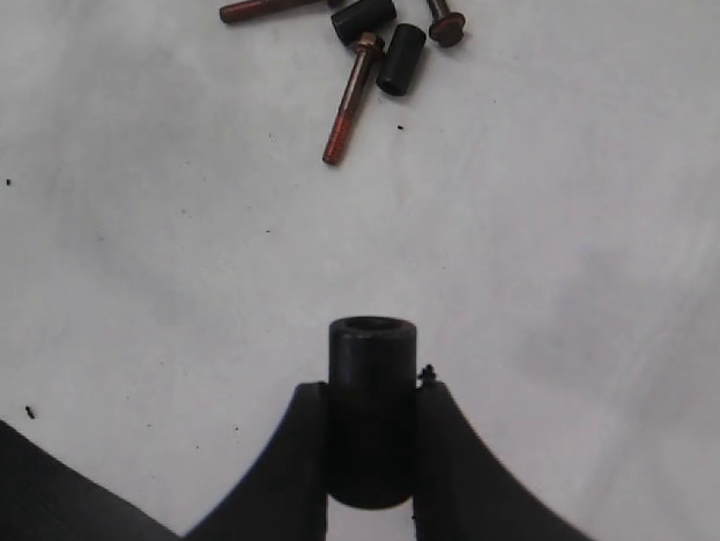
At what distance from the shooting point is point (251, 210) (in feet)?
1.060

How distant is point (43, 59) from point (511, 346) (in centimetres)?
33.2

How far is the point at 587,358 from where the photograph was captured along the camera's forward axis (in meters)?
0.286

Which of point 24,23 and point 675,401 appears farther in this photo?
point 24,23

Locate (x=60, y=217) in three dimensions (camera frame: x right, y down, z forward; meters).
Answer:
(-0.178, -0.031, 0.342)

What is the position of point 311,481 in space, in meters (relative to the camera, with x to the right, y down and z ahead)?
(-0.007, 0.030, 0.083)

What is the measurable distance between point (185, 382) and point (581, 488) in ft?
0.691

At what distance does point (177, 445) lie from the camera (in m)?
0.313

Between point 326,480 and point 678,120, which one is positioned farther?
point 678,120

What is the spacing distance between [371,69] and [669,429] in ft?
0.795

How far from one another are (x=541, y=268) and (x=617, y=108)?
0.095 metres

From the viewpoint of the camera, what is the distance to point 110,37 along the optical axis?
352 millimetres

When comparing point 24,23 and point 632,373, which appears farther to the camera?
point 24,23

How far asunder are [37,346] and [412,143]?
0.244 meters

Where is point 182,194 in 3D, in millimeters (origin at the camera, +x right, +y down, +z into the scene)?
(-103, -44, 331)

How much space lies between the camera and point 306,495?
7.9cm

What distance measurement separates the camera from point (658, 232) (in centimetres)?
28.7

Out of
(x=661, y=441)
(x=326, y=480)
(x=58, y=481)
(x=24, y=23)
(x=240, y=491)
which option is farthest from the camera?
(x=24, y=23)

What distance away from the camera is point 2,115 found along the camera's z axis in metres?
0.357

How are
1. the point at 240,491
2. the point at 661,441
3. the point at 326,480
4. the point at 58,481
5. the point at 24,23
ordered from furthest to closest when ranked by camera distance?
the point at 24,23 > the point at 58,481 > the point at 661,441 > the point at 326,480 > the point at 240,491

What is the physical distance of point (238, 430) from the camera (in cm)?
30.9

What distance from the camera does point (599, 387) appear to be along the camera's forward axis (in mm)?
283

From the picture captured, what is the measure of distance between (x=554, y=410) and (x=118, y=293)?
0.245 metres
